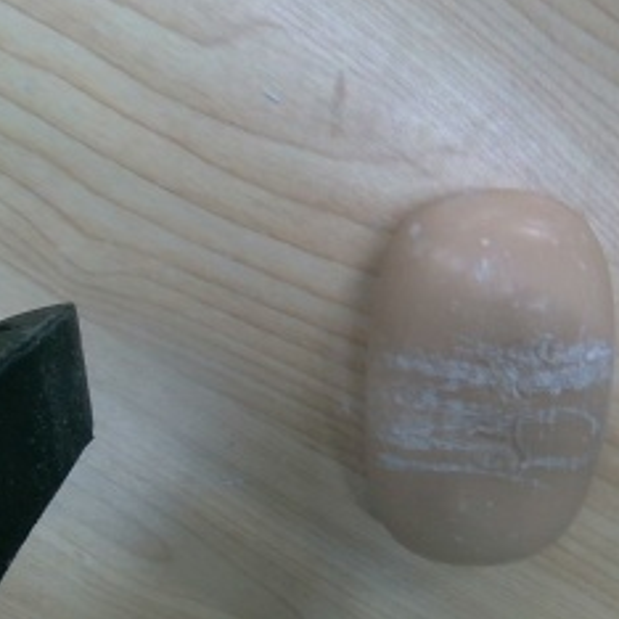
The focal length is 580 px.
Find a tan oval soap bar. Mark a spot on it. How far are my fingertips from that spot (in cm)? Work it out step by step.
Where the fingertips would meet: pixel (383, 337), depth ≈ 11.2 cm
Tan oval soap bar: pixel (488, 382), depth ≈ 12.5 cm
Ahead = object depth - fingertip depth = 12.5 - 11.2 = 1.3 cm
Right of the fingertips ≈ 2.4 cm
Down from the fingertips ≈ 1.1 cm
Straight-line distance = √(ahead² + right² + down²) = √(1.3² + 2.4² + 1.1²) = 2.9 cm
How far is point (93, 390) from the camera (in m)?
0.15
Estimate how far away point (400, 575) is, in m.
0.16
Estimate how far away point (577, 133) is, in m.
0.14
